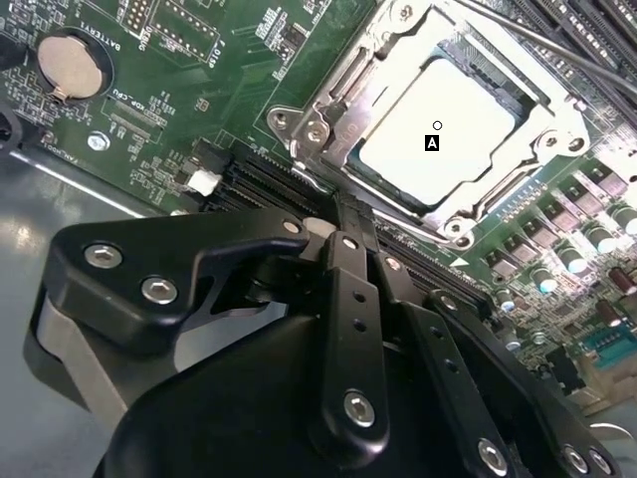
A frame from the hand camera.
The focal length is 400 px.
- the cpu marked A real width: 1.7 in
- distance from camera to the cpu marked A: 5.3 in
